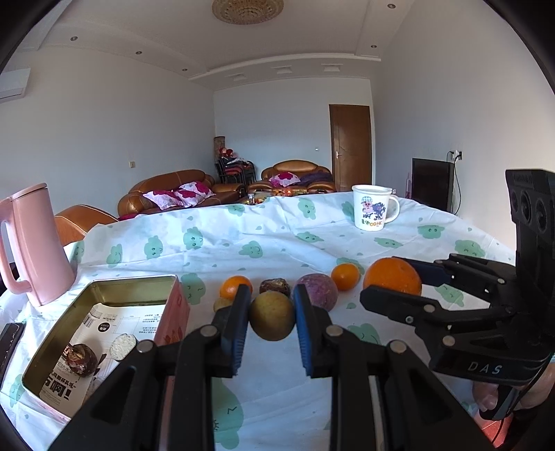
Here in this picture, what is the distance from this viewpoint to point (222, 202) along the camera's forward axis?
302.7 cm

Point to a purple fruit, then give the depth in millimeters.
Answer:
(318, 290), 201 millimeters

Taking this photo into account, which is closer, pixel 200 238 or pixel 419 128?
pixel 200 238

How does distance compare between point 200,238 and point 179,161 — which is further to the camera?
point 179,161

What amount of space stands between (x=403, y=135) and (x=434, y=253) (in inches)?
123.00

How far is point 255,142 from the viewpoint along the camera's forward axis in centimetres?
429.2

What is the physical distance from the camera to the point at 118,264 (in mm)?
348

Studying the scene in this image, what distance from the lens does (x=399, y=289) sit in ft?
0.38

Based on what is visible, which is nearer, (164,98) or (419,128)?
(419,128)

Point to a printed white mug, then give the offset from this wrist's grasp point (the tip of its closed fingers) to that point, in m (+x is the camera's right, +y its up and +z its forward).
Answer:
(373,212), offset (0.230, 0.092, 0.307)

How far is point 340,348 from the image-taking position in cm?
6.7

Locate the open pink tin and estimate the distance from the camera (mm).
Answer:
(132, 282), 226 mm

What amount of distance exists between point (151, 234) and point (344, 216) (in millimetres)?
472

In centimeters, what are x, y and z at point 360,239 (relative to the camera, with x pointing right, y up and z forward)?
(18.6, -0.5, 41.4)

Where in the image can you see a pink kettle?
[33, 243]

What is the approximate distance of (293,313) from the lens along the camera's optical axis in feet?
0.34

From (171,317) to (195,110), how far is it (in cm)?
457.0

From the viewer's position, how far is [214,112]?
4.25m

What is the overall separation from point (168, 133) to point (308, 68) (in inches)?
114.28

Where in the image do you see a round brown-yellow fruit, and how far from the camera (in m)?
(272,316), 0.099 m

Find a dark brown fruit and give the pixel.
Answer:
(275, 286)

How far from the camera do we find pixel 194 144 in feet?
12.22

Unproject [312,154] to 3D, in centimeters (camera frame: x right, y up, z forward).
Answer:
(84.7, 172.7, 411.9)
